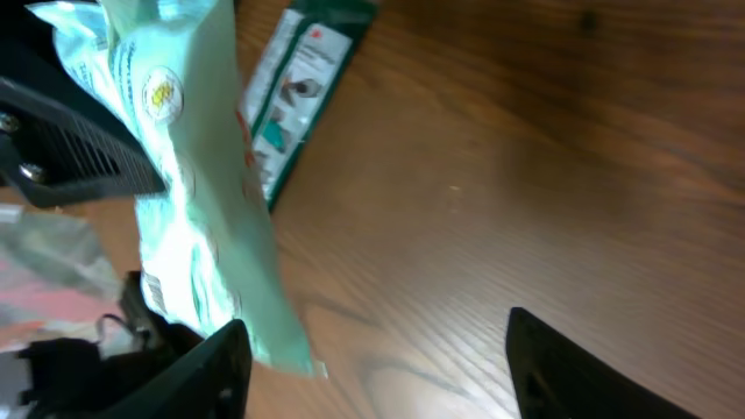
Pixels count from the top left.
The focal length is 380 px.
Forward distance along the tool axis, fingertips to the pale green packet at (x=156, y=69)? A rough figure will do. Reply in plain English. The approach-axis offset between the TCP and the pale green packet at (x=156, y=69) is 4 cm.
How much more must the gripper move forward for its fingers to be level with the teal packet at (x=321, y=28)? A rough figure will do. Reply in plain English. Along the gripper's pointing direction, the teal packet at (x=321, y=28) lies ahead of the fingertips by 36 cm.
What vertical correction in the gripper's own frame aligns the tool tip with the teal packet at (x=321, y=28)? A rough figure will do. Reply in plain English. The up/down offset of the teal packet at (x=321, y=28) from the tool axis, in the tool frame, is 8 cm up.
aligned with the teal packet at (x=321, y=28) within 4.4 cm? no
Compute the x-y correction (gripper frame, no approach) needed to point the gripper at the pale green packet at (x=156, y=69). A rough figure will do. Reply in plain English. The alignment correction needed for the pale green packet at (x=156, y=69) in the tool frame is 6 cm to the left and 6 cm up.
